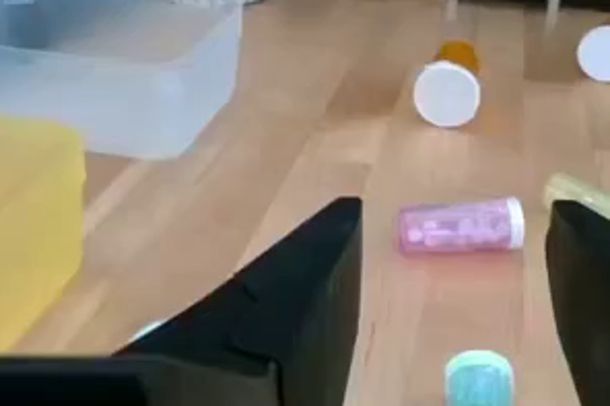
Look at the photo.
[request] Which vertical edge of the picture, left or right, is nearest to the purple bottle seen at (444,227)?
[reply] Right
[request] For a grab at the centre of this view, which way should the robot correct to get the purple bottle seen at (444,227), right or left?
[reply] Right
